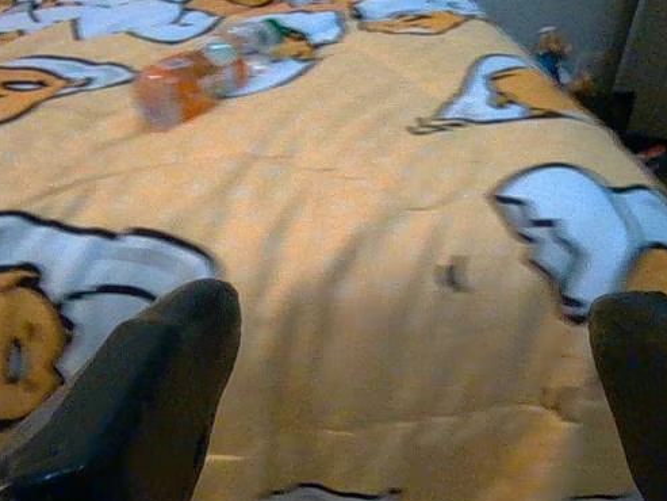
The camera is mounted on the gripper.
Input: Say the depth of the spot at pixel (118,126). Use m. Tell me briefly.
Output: Estimated at 0.440 m.
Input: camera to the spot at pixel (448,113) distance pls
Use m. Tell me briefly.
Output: I'd estimate 0.447 m.
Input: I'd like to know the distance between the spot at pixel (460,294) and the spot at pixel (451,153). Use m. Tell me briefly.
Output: About 0.115 m, straight-line.
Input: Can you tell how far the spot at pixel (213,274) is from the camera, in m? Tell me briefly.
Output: I'd say 0.334 m.
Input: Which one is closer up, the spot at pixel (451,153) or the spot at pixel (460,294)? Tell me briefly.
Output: The spot at pixel (460,294), by the look of it.
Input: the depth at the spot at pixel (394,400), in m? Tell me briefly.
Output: That's 0.359 m.
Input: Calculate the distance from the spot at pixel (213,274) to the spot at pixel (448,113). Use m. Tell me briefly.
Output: I get 0.237 m.
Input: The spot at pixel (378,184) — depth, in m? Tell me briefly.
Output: The depth is 0.375 m.
